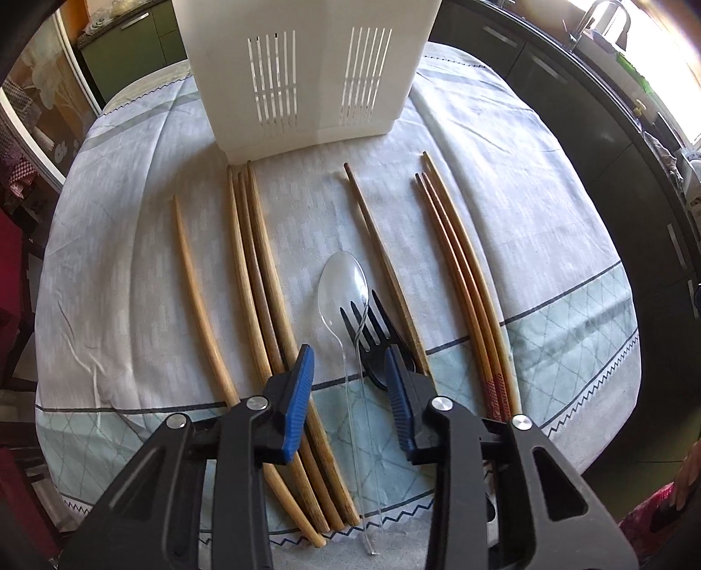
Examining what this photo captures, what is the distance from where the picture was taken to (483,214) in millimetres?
175

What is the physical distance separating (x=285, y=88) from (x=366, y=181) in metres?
0.082

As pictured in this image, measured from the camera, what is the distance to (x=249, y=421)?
0.222 feet

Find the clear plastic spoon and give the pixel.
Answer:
(344, 284)

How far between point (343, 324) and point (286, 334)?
0.030 meters

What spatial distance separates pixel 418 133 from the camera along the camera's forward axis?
0.194 meters

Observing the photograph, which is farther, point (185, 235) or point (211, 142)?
point (211, 142)

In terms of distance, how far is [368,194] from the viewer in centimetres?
16.9

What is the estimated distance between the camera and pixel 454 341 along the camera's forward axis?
146mm

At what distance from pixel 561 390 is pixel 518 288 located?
0.087 metres

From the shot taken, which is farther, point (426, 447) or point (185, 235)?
point (185, 235)

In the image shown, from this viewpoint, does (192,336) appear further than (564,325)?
No

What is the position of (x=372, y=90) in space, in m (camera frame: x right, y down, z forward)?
(0.015, -0.126, 0.139)

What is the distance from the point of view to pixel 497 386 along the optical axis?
13.6 cm

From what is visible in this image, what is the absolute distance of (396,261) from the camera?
15.6cm

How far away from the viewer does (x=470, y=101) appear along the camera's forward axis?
0.227 meters

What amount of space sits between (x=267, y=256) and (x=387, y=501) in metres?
0.155

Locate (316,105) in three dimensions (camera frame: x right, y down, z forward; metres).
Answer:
(-0.020, -0.113, 0.139)
